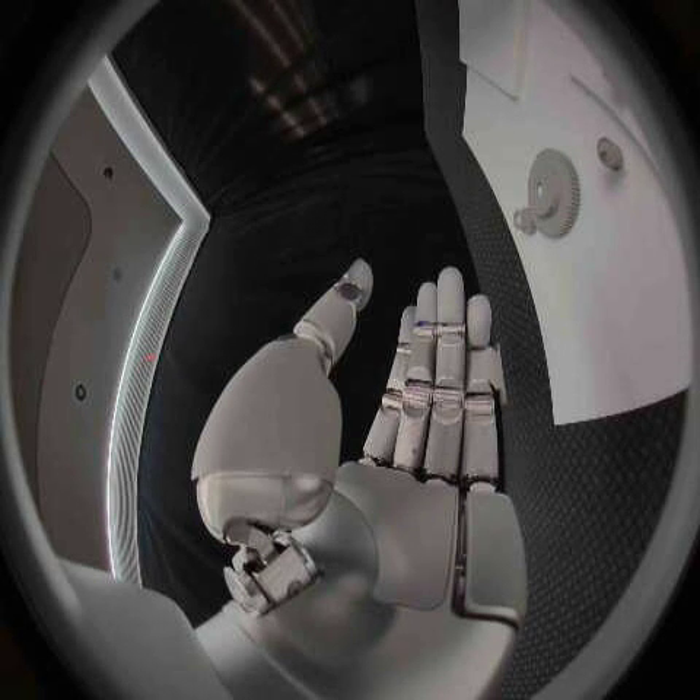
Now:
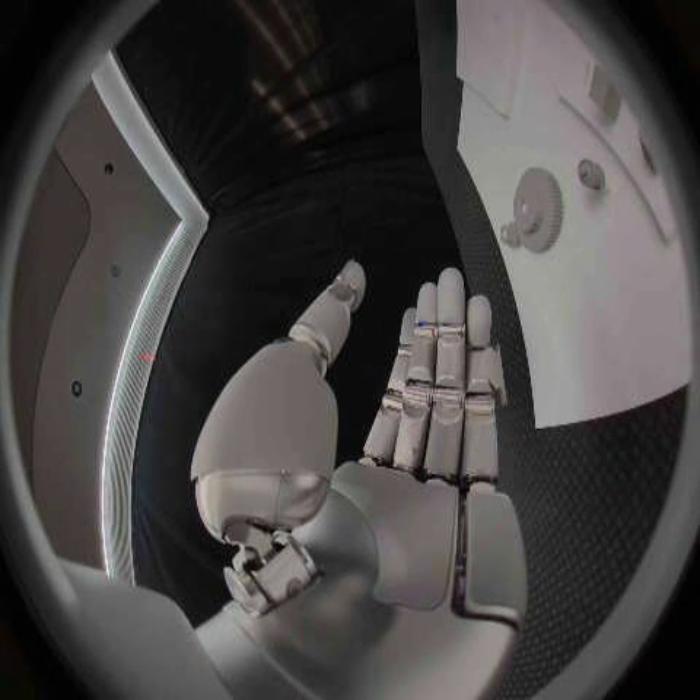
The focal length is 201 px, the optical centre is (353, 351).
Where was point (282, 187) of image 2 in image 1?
[282, 185]
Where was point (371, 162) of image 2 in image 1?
[372, 157]
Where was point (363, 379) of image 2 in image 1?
[369, 377]
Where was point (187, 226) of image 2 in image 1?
[188, 227]
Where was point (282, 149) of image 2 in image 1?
[282, 147]
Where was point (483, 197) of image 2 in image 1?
[492, 184]
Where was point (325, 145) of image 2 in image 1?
[326, 141]
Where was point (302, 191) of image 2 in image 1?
[303, 188]
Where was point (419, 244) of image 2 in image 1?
[423, 237]
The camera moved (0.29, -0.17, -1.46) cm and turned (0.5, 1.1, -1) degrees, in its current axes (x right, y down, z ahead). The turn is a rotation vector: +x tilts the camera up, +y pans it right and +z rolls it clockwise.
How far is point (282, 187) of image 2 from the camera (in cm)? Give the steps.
In image 1: (282, 185)
Lens distortion: too large to triangulate
Depth ≈ 103.1 cm
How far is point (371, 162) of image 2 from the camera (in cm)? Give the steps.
In image 1: (372, 157)
Lens distortion: small
With the camera's turn undone = (372, 157) rotated by (-0.5, -1.1, 1) degrees = (371, 161)
Parallax in y = 161 − 162 = -1 px, too small to triangulate
Depth ≈ 87.4 cm
